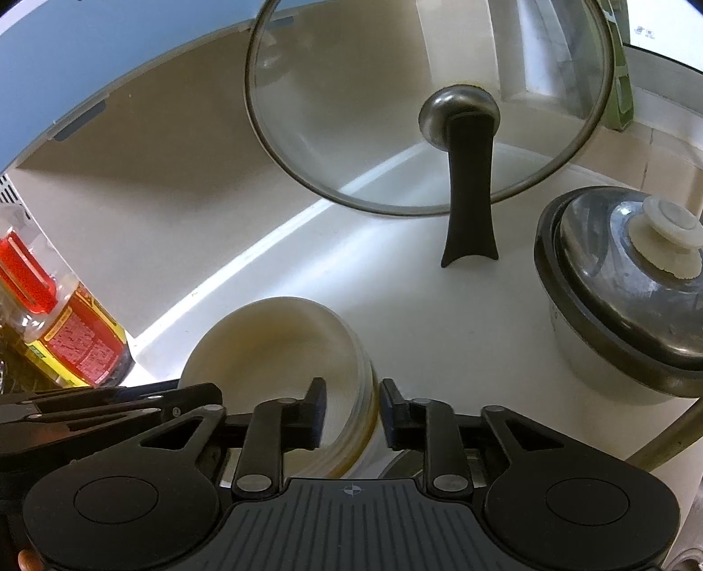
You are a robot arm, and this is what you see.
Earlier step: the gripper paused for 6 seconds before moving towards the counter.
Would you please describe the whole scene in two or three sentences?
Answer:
The view looks over a black two-jawed gripper towards a pale counter, where some whitish bowls are stacked just beyond the jaws. A large clear lid with a dark handle is at the top, and a pot with a shiny metal lid is on the right. On the left there is a clear plastic bottle with a red and yellow label and a red handle, below a light blue panel.
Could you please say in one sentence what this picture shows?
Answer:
A black robotic gripper is in front of a pale kitchen surface with a stack of whitish bowls, a glass lid, a covered pot and a bottle.
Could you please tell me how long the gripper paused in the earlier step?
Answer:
The gripper paused for 6 seconds.
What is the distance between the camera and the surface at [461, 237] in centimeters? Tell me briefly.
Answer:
29.8 centimetres, roughly.
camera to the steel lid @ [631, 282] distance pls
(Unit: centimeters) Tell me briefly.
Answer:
14.6 centimetres, roughly.
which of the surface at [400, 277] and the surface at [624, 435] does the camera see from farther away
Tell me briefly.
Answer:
The farther one is the surface at [400, 277].
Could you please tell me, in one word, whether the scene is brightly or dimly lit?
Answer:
Brightly
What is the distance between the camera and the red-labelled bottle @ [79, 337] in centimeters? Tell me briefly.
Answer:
It's roughly 26.9 centimetres from the lens.
